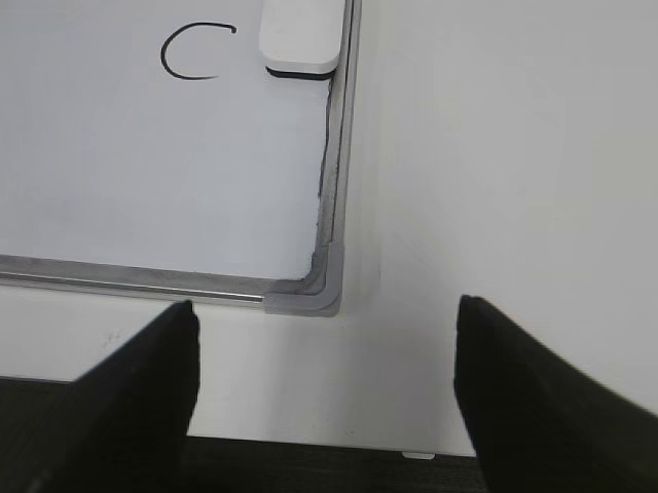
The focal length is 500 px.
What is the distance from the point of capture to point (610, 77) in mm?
404

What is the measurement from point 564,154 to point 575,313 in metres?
0.121

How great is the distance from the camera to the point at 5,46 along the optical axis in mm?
398

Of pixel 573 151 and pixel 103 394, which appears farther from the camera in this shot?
pixel 573 151

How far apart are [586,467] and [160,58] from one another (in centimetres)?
40.2

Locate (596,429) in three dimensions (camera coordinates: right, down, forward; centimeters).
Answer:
(3.6, 2.8, 7.0)

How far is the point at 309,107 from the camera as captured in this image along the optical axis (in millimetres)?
376

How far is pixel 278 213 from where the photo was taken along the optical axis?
1.114 ft

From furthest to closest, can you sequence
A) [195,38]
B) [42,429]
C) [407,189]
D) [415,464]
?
[195,38]
[407,189]
[415,464]
[42,429]

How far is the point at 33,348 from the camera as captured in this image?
30.7 centimetres

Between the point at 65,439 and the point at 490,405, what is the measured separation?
0.075 metres

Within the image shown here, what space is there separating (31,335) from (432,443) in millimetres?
248

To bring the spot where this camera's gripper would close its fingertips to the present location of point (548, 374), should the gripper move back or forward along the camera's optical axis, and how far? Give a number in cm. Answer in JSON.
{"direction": "back", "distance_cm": 3.6}

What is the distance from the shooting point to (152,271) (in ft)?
1.051

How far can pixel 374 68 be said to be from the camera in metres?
0.404

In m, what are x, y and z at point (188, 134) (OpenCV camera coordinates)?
(-0.103, -0.068, 0.366)

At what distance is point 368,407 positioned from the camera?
0.973 ft

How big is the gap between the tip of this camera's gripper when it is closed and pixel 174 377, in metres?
0.037

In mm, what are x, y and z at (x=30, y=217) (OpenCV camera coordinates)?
(-199, -7, 336)

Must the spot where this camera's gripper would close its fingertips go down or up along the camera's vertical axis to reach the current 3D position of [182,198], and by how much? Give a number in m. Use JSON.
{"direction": "up", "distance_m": 0.045}

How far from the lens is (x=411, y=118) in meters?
0.384

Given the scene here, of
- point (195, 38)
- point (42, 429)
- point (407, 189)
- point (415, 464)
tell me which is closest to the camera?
point (42, 429)

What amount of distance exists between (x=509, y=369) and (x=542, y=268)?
0.266m

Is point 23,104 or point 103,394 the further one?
point 23,104

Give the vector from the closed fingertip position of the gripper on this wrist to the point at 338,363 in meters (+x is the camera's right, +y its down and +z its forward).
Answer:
(0.006, 0.057, 0.186)

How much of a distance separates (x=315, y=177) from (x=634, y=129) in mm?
245

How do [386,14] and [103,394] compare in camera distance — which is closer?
[103,394]
